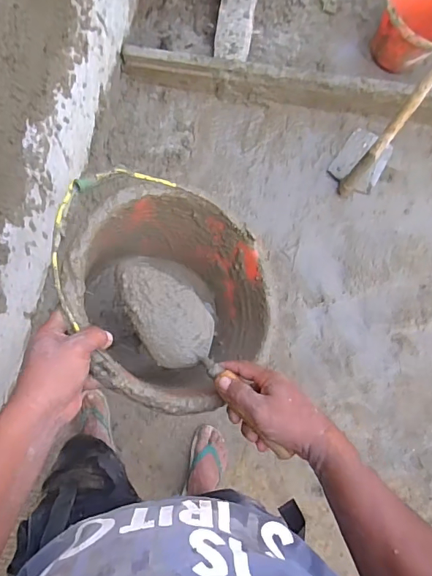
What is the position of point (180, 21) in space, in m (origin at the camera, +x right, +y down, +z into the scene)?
(-0.135, -1.004, 1.721)

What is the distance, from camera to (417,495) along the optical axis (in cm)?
135.4

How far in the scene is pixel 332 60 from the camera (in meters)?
1.677

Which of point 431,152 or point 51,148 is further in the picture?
point 431,152

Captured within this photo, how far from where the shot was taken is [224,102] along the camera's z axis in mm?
1636

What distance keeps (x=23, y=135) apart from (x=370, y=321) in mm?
1141

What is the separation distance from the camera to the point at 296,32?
1736 millimetres

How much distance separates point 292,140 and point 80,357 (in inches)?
55.10

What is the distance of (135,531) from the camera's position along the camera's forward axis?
361 mm

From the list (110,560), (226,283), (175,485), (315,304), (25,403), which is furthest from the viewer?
(315,304)

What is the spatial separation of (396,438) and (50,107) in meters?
1.376

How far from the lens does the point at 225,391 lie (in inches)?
20.07

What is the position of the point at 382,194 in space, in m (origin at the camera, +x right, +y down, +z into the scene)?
(0.579, -0.322, 1.556)

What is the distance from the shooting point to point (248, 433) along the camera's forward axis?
51.6cm

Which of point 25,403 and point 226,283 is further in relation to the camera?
point 226,283

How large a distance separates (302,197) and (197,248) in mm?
989

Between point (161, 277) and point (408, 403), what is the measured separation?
3.796 ft

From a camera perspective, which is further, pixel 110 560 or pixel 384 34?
pixel 384 34

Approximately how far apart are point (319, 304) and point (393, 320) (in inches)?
9.70

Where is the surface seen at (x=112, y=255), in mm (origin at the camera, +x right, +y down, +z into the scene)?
(-158, -49, 679)

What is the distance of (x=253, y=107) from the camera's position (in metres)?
1.644

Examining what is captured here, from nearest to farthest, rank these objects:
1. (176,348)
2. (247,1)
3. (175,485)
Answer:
(176,348)
(175,485)
(247,1)

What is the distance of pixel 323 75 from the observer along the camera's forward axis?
1541 millimetres
